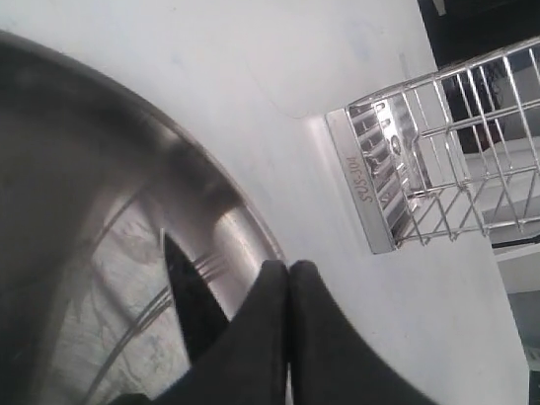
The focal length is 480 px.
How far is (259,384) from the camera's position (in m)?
0.070

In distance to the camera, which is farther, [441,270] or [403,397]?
[441,270]

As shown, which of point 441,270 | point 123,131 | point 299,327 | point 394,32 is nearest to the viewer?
point 299,327

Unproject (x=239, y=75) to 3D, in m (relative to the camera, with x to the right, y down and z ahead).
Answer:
(-0.016, -0.065, 0.245)

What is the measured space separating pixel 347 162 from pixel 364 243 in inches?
2.14

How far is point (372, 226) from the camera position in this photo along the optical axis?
1.056 ft

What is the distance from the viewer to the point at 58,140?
0.150 meters

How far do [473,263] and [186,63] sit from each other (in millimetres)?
463

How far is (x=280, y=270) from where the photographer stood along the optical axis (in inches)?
4.33

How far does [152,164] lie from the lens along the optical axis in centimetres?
17.4

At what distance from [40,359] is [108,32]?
0.116m

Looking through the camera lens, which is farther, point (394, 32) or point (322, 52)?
point (394, 32)

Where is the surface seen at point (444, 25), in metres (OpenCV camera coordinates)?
(1.089, -1.103, 2.950)

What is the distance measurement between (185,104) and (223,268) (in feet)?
0.232

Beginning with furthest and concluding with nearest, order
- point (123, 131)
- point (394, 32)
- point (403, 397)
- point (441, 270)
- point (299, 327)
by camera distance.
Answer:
point (394, 32) > point (441, 270) > point (123, 131) > point (299, 327) > point (403, 397)

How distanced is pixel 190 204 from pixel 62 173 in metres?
0.048

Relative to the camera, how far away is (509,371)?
55.9cm

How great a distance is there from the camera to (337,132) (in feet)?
1.035

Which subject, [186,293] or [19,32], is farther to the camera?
[186,293]

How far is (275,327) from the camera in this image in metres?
0.087

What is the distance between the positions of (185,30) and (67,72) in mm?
85

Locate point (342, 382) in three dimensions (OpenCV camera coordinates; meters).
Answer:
(0.010, 0.025, 0.070)

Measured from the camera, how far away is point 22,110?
0.142 meters
